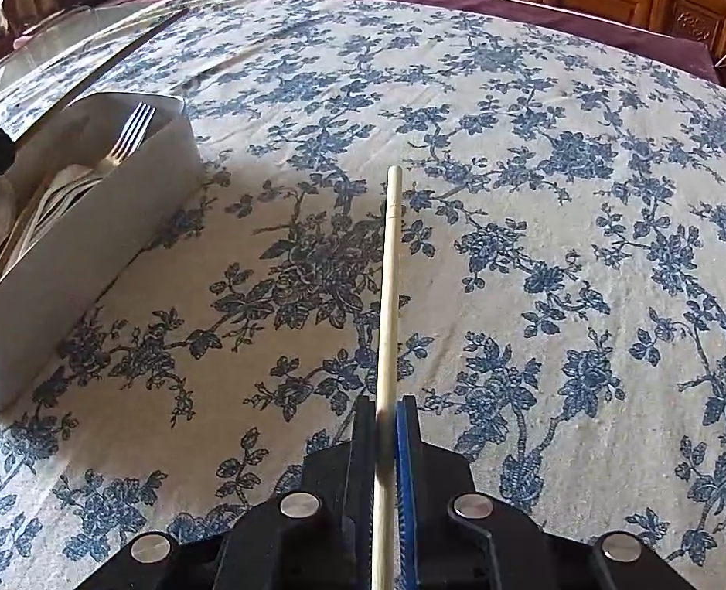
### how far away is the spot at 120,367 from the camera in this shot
Roughly 0.201 metres.

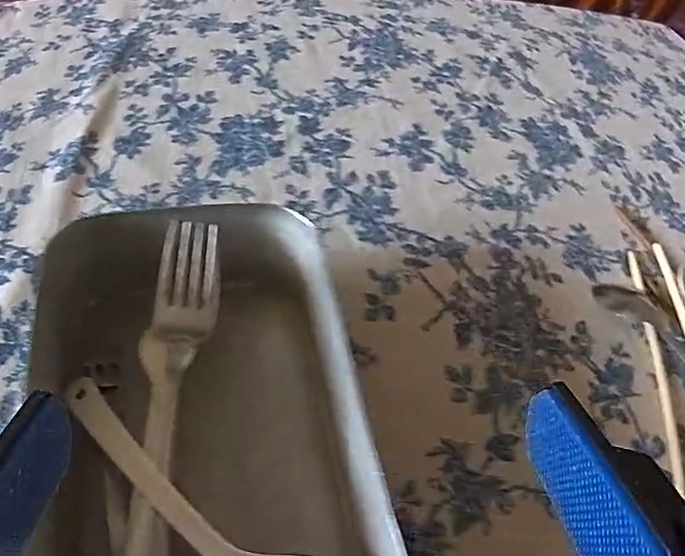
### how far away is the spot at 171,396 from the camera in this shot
Roughly 0.232 metres.

